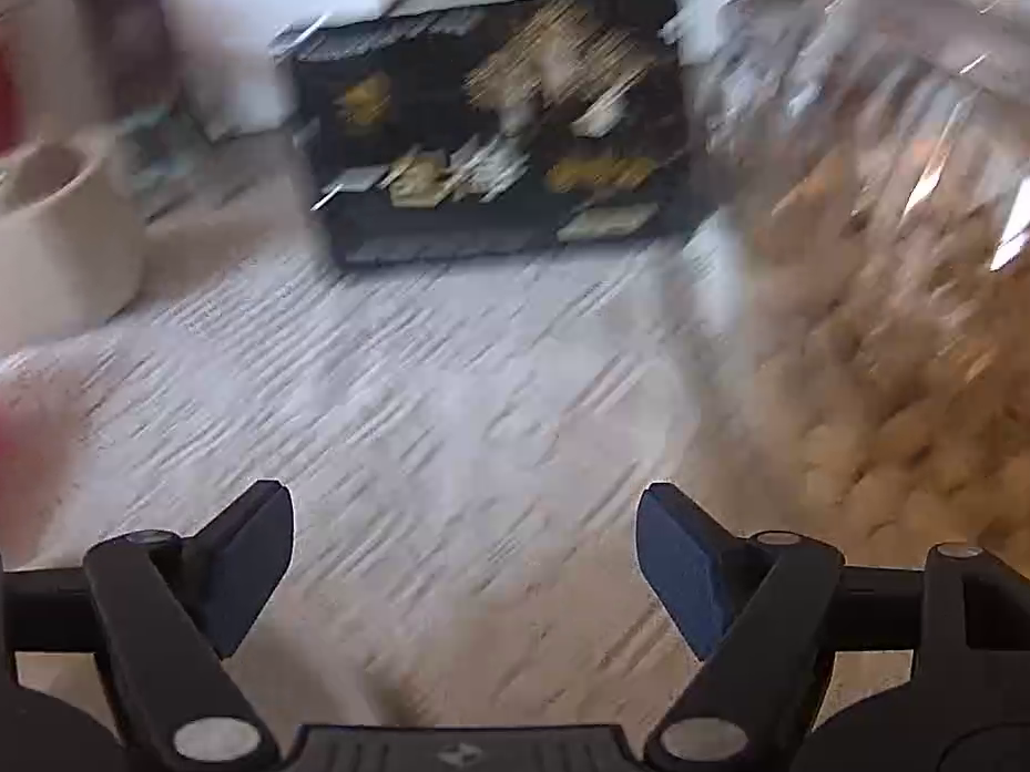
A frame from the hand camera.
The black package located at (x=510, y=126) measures 15 cm across.
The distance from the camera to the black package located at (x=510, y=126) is 48 cm.
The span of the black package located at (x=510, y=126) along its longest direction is 23 cm.
